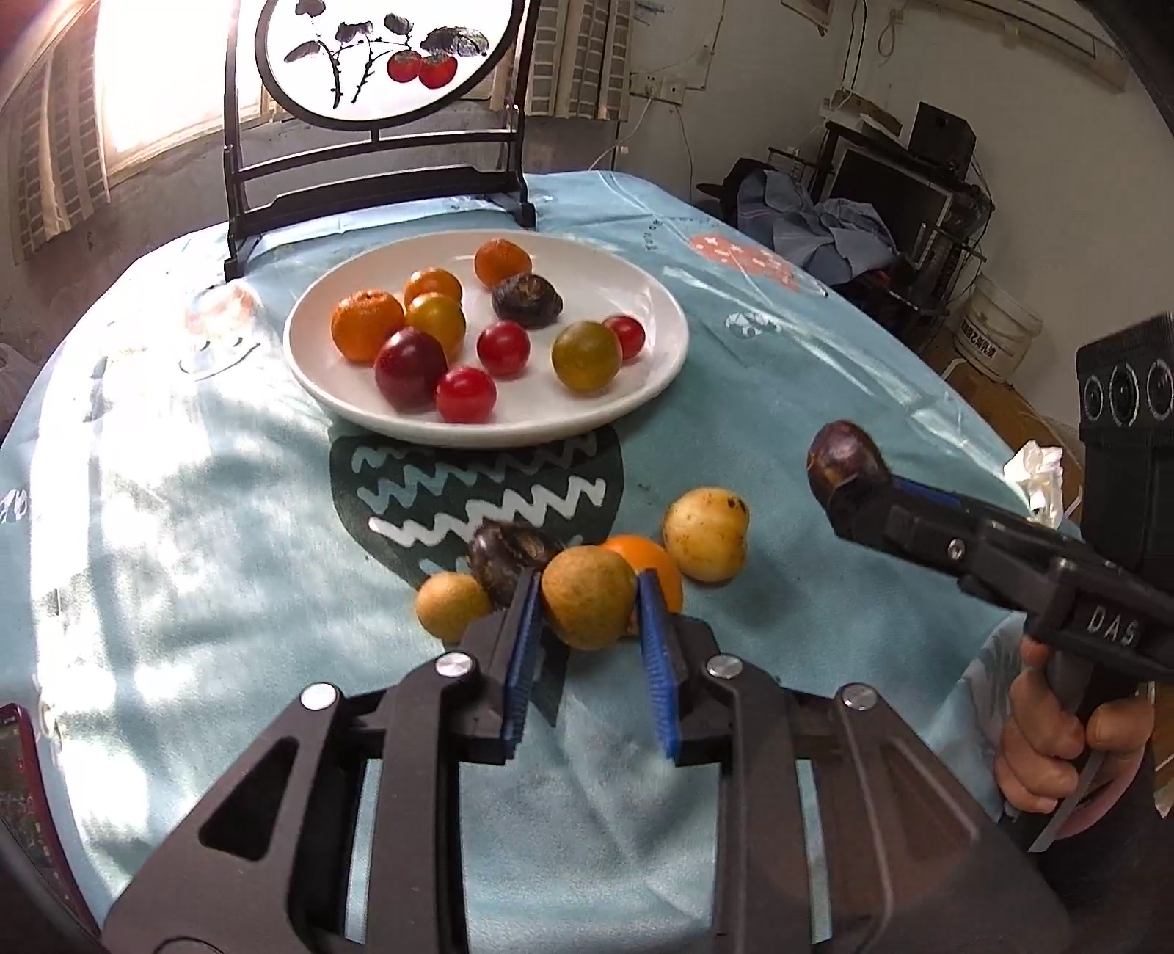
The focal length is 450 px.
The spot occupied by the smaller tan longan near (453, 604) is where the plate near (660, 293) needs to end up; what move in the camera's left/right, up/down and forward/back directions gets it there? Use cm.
left by 9.8, then down by 17.0, then back by 16.0

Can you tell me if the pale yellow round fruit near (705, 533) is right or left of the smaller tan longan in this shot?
right

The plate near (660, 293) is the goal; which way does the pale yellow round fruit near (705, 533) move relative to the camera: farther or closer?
farther

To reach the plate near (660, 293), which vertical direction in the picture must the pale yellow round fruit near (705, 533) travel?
up

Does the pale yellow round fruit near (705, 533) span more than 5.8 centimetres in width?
nope

